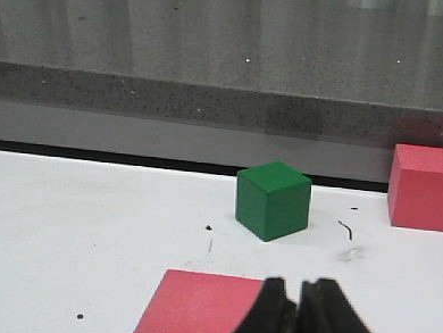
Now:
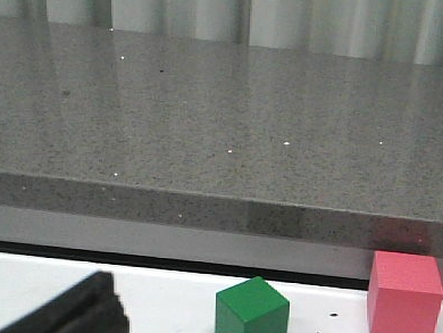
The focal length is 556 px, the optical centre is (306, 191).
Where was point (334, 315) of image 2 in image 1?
[355, 209]
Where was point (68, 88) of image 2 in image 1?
[84, 14]
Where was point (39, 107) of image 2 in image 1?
[55, 25]
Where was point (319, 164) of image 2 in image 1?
[338, 72]
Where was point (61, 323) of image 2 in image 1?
on the gripper
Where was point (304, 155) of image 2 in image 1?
[322, 66]
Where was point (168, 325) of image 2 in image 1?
[188, 210]
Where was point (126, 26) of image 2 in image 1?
out of view
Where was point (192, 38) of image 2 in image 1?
out of view
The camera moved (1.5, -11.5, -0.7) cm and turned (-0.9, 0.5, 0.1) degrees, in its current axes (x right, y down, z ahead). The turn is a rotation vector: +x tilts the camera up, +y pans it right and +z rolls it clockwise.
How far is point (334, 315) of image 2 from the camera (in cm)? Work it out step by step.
In image 1: (355, 209)
Lens distortion: small
Without the rotation = (355, 209) rotated by (0.9, -0.5, -0.1) degrees = (350, 200)
Parallax in y = 200 − 315 = -115 px
Pixels from centre = 200 − 191 = 9 px
Depth = (focal length × move down − pixels from centre × move ahead) ÷ parallax = (556 × (-11.5) − 9 × (-0.7)) ÷ (-115) = (-6394 − (-6.3)) ÷ (-115) = -6387.7 ÷ (-115) = 55.5 cm
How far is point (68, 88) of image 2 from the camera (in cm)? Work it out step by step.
In image 1: (84, 14)
Lens distortion: small
Without the rotation = (84, 14) rotated by (0.9, -0.5, -0.1) degrees = (77, 4)
Parallax in y = 4 − 88 = -84 px
Pixels from centre = 4 − 191 = -187 px
Depth = (focal length × move down − pixels from centre × move ahead) ÷ parallax = (556 × (-11.5) − (-187) × (-0.7)) ÷ (-84) = (-6394 − 130.9) ÷ (-84) = -6524.9 ÷ (-84) = 77.7 cm
